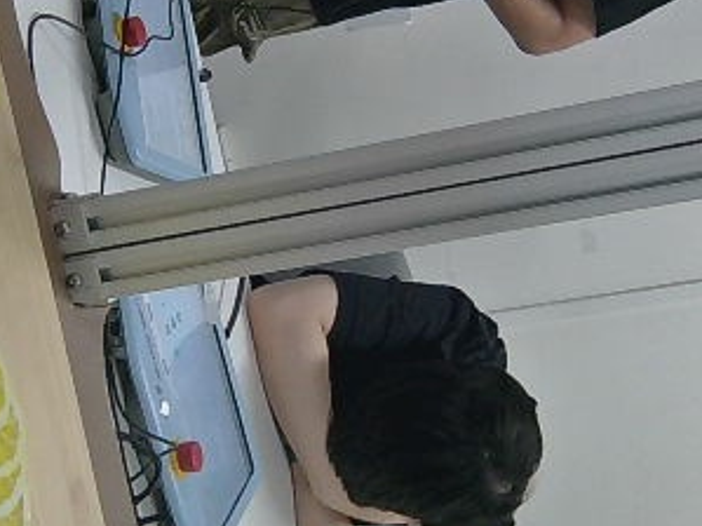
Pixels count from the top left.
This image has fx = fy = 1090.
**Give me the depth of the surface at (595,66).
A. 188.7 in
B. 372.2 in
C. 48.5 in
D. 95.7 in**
D. 95.7 in

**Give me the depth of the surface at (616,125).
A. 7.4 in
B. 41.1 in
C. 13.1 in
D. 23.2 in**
D. 23.2 in

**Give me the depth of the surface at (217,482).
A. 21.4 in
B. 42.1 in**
B. 42.1 in

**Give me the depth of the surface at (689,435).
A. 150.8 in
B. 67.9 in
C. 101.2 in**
C. 101.2 in

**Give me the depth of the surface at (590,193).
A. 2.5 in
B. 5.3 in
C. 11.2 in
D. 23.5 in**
D. 23.5 in

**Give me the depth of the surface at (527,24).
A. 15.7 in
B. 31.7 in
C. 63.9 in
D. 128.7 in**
C. 63.9 in

